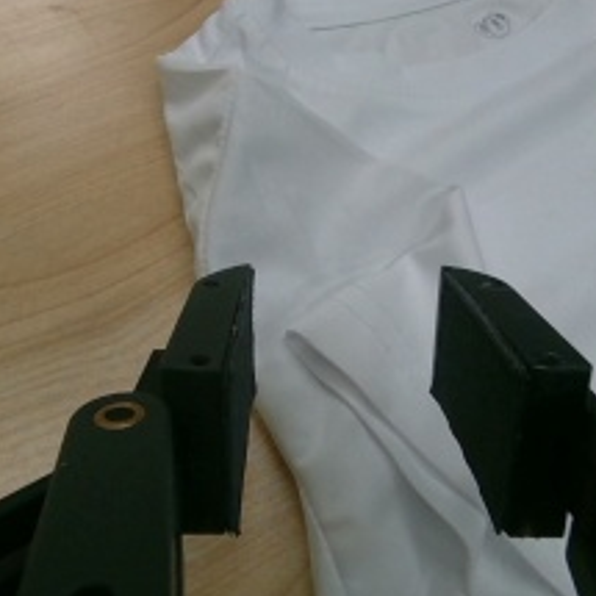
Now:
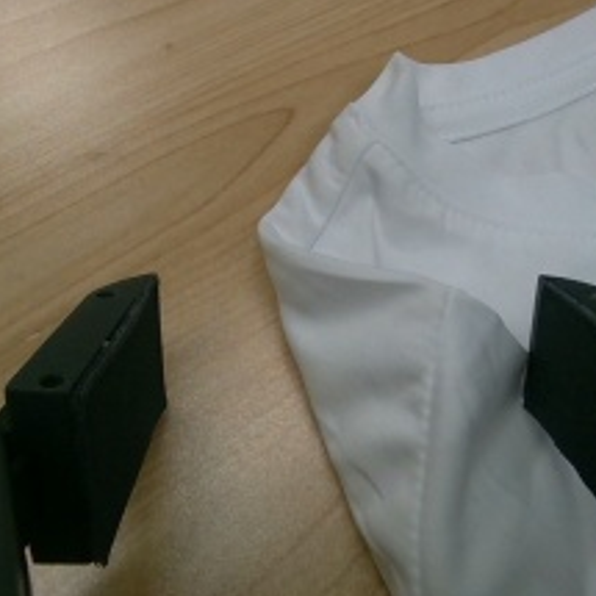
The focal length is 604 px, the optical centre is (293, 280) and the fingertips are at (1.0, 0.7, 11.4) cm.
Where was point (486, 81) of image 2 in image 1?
out of view
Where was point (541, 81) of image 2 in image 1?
out of view
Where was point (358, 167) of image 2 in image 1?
[233, 29]
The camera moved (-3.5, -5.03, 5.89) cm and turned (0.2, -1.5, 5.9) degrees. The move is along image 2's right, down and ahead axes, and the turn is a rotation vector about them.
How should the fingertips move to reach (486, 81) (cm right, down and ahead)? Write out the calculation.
Match in image 1: out of view, so can't triangulate
Depth ≈ 14.8 cm
Right of the camera = (x - centre x) × depth / focal length = (486 - 293) × 14.8 / 604 = 4.7 cm
Down from the camera = (y - centre y) × depth / focal length = (81 - 280) × 14.8 / 604 = -4.9 cm
Offset = (right, down, depth) - fingertips = (4.7, -4.9, 14.8) - (1.0, 0.7, 11.4) = (3.7, -5.6, 3.4) cm
Would the fingertips close on that exact spot? no
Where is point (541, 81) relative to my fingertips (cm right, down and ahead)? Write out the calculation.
Match in image 1: out of view, so can't triangulate
Depth ≈ 14.9 cm
Right of the camera = (x - centre x) × depth / focal length = (541 - 293) × 14.9 / 604 = 6.1 cm
Down from the camera = (y - centre y) × depth / focal length = (81 - 280) × 14.9 / 604 = -4.9 cm
Offset = (right, down, depth) - fingertips = (6.1, -4.9, 14.9) - (1.0, 0.7, 11.4) = (5.1, -5.6, 3.5) cm
Would the fingertips close on that exact spot? no
